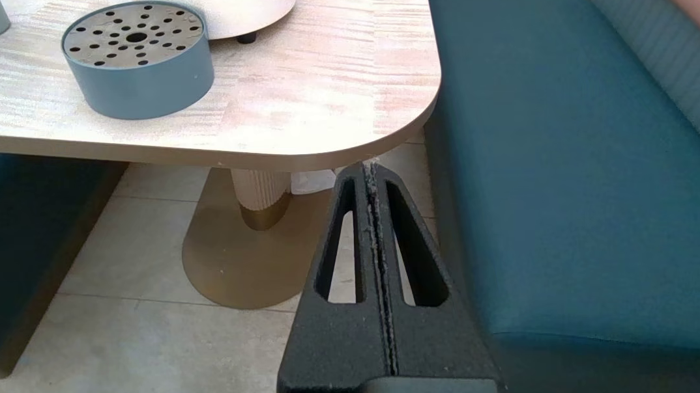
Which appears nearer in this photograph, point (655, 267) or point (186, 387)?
point (655, 267)

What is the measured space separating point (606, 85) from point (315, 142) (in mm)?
908

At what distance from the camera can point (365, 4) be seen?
52.9 centimetres

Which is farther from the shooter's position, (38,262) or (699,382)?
(38,262)

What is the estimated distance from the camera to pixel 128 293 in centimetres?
104.2

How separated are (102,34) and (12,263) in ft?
2.430

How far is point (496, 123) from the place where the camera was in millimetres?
876

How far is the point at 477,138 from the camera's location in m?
0.847

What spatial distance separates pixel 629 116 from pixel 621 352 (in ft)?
1.757

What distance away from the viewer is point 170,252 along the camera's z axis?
1.131 m

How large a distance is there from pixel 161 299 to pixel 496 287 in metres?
0.808

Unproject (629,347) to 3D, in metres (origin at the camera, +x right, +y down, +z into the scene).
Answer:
(0.386, 0.209, 0.602)

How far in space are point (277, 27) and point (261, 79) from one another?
105mm

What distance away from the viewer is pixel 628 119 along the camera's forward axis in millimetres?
908

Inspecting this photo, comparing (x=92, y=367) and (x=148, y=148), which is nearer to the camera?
(x=148, y=148)

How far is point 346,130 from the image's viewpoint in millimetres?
365

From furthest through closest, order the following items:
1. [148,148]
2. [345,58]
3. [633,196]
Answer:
[633,196] > [345,58] > [148,148]

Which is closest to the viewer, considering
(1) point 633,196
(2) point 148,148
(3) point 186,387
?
(2) point 148,148

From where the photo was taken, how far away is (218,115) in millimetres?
370

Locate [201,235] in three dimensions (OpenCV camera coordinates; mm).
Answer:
(-421, 110, 1169)

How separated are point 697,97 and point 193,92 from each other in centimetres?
106.7

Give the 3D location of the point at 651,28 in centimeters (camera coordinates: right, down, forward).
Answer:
(74.8, -42.0, 108.3)

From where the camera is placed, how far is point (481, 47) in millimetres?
1073
